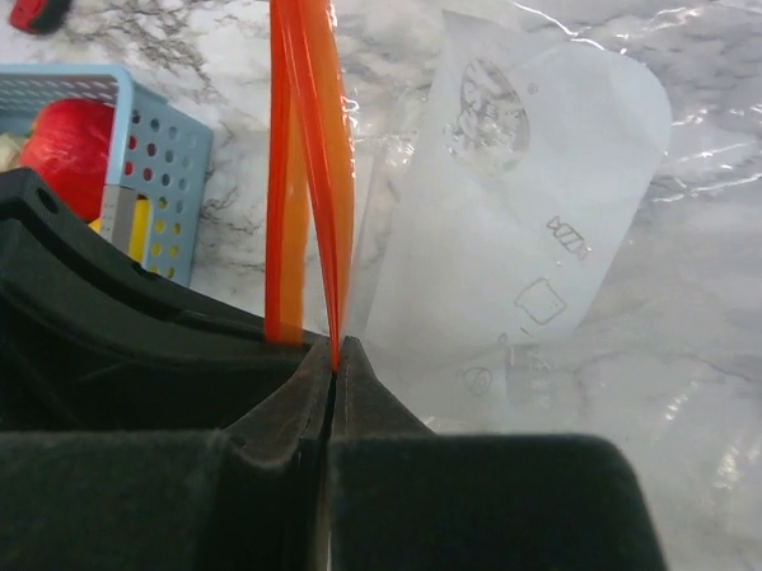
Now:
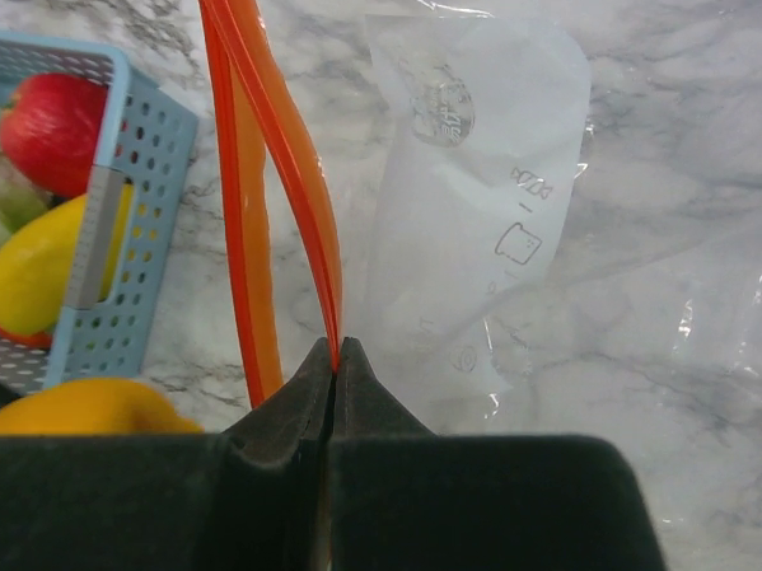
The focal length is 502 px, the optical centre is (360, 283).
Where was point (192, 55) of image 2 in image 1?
[203, 69]
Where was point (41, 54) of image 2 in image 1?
[55, 82]
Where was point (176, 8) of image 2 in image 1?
[185, 25]
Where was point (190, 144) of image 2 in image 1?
[205, 157]
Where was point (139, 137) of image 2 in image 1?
[150, 154]
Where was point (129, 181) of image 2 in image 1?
[143, 198]
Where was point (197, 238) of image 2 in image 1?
[219, 251]
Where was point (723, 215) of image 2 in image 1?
out of view
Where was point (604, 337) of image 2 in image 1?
[655, 323]
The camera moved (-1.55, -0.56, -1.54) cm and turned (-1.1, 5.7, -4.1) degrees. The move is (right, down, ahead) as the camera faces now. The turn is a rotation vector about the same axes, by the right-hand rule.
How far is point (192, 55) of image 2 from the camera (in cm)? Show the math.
Same point in image 1: (203, 69)
Lens distortion: small
With the camera's turn undone = (203, 69) rotated by (1.1, -5.7, 4.1) degrees = (162, 37)
Parallax in x = 162 − 192 = -30 px
Pixels from centre = 162 − 360 = -198 px
Depth = (focal length × move right − pixels from centre × move ahead) ÷ parallax = (502 × (-1.55) − (-198) × (-1.54)) ÷ (-30) = (-778.1 − 304.92) ÷ (-30) = -1083.02 ÷ (-30) = 36.1 cm
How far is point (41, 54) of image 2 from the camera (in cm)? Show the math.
Same point in image 1: (55, 82)
Lens distortion: small
With the camera's turn undone = (55, 82) rotated by (1.1, -5.7, 4.1) degrees = (-4, 32)
Parallax in x = -4 − 41 = -45 px
Pixels from centre = -4 − 360 = -364 px
Depth = (focal length × move right − pixels from centre × move ahead) ÷ parallax = (502 × (-1.55) − (-364) × (-1.54)) ÷ (-45) = (-778.1 − 560.56) ÷ (-45) = -1338.66 ÷ (-45) = 29.7 cm
